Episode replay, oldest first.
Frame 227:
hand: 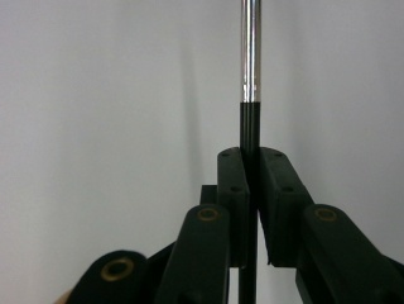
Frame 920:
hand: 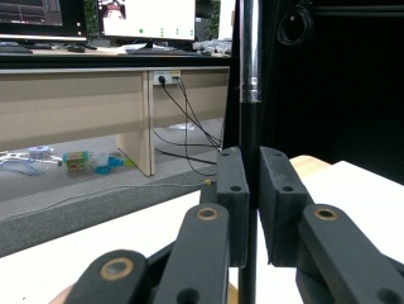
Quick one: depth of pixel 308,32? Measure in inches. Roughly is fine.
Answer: 45 inches
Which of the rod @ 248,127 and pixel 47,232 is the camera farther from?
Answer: pixel 47,232
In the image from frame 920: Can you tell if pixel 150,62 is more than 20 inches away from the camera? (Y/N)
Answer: Y
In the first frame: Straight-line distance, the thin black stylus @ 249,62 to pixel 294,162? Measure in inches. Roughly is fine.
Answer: 4 inches
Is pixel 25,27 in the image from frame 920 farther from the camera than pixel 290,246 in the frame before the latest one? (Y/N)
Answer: Y
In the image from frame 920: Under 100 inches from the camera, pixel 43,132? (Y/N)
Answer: Y
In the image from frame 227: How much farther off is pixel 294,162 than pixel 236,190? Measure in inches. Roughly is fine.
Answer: 3 inches
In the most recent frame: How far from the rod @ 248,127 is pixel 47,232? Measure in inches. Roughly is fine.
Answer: 60 inches
